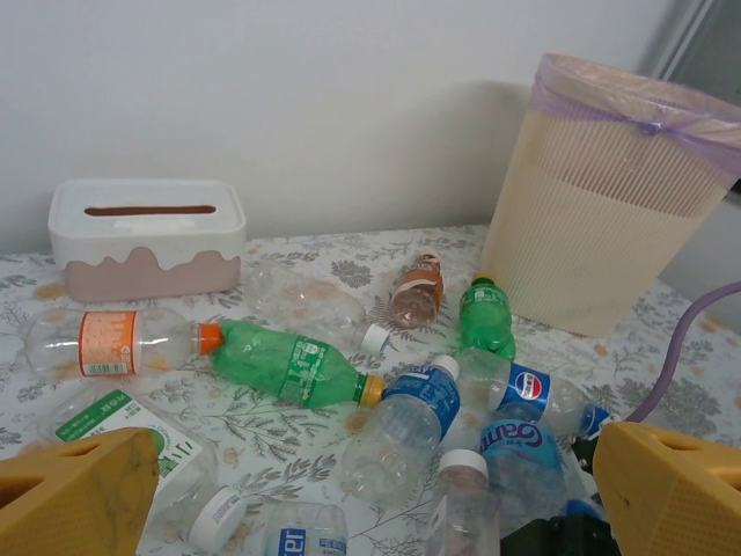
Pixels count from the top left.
> Moving the brown bottle located at 418,295 only sideways to close the gap with the green bottle located at 299,370, does it go left or right?
left
> Camera's view: is leftward or rightward the way to push the brown bottle located at 418,295 so it ends up touching the green bottle located at 299,370?
leftward
